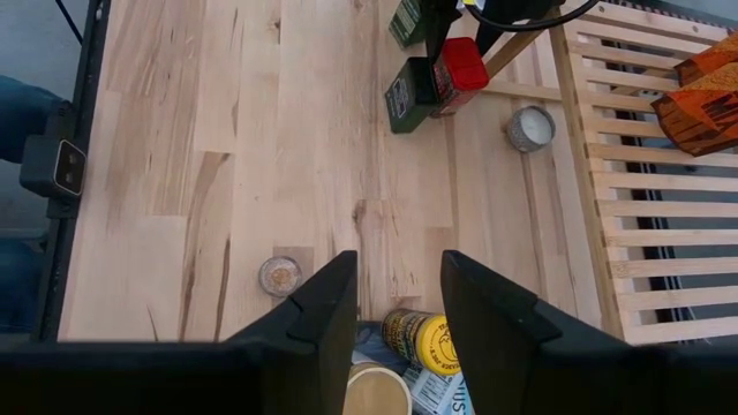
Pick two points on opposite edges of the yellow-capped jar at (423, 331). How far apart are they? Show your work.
Actual size ≈ 4.1 cm
Edge pixels: (418, 362), (426, 313)
Size in the image = √((426 − 418)² + (362 − 313)²) = 50 px
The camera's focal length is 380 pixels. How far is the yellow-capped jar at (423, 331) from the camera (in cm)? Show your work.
Depth = focal length × actual size / size in the image = 380 × 4.1 / 50 = 31.2 cm
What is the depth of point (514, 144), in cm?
51.9
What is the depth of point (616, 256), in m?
0.317
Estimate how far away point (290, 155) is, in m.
0.432
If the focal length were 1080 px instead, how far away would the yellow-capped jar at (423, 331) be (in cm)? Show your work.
Depth = focal length × actual size / size in the image = 1080 × 4.1 / 50 = 88.6 cm
